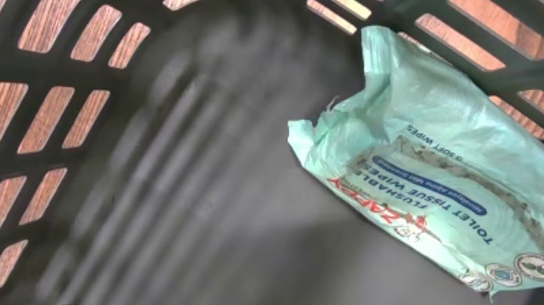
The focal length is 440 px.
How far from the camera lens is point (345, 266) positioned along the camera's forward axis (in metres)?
0.199

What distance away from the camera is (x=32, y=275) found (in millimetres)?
202

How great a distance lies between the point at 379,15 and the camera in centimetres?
12.7

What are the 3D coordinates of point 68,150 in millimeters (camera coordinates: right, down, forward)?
(-75, -1, 172)

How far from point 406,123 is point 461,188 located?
36mm

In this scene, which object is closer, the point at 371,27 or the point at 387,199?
the point at 371,27

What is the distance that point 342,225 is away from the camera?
0.196 m

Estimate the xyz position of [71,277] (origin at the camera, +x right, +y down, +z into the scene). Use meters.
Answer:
(-0.090, 0.057, 0.207)

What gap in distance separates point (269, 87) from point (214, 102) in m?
0.024

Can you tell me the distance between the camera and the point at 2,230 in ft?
0.539

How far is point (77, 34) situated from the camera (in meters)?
0.135

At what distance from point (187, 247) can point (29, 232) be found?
6.2 cm

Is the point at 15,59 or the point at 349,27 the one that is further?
the point at 349,27

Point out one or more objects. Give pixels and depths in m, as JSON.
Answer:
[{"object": "wipes pack", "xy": [465, 187], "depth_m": 0.145}, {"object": "basket", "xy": [44, 132], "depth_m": 0.151}]

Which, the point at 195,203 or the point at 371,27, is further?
the point at 195,203

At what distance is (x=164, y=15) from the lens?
0.166 metres

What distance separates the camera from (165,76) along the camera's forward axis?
18.9 cm
